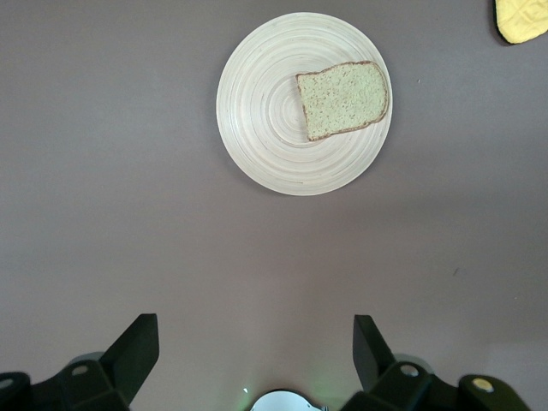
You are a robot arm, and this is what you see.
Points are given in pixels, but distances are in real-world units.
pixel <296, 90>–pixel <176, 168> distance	27 centimeters.
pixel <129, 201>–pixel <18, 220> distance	24 centimeters.
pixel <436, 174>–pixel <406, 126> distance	11 centimeters.
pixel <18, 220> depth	67 centimeters.
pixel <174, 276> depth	68 centimeters.
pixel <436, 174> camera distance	62 centimeters.
